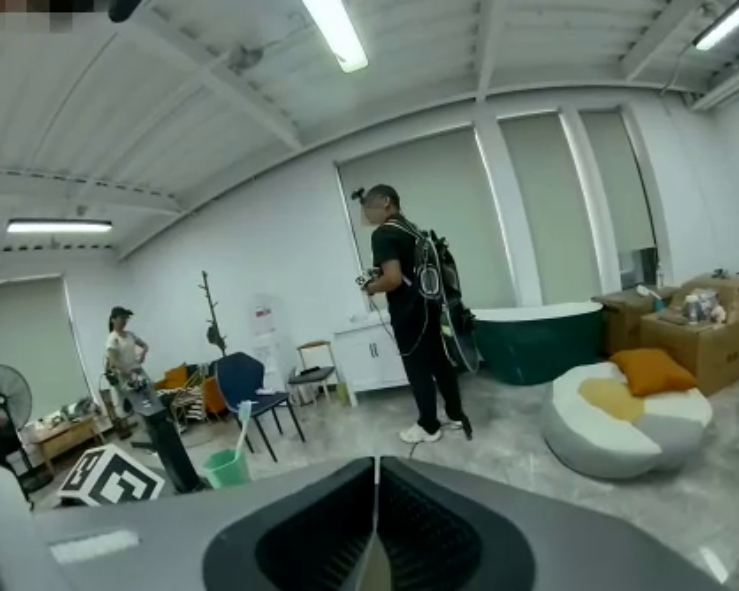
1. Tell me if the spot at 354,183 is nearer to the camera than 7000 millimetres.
yes
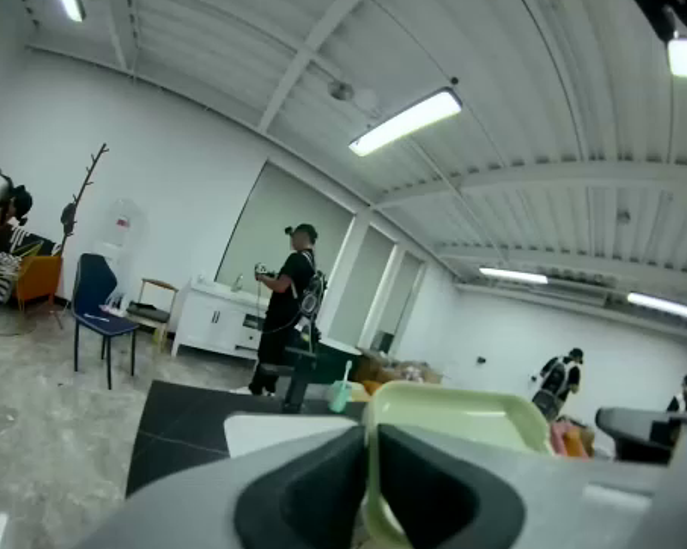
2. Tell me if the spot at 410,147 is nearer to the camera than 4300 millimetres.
yes
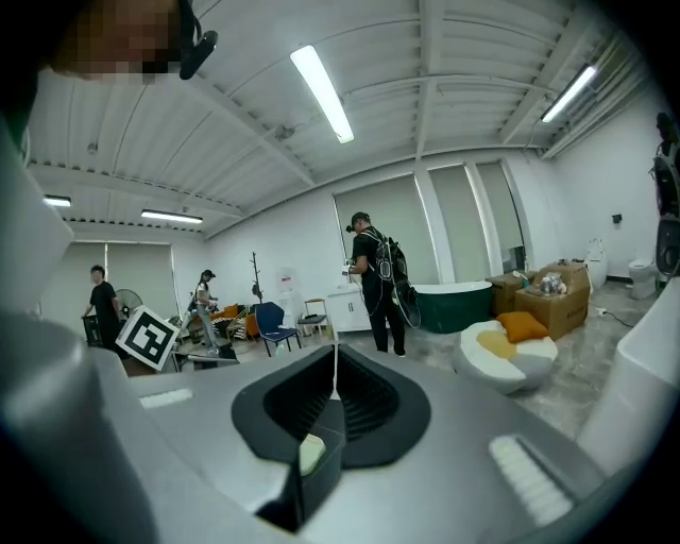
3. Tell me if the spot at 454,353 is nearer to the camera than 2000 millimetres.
yes
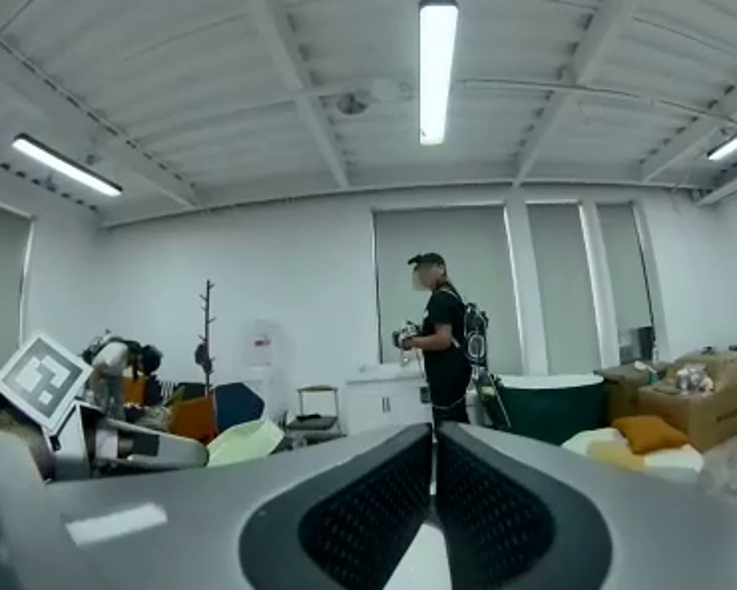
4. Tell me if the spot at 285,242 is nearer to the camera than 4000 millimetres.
yes
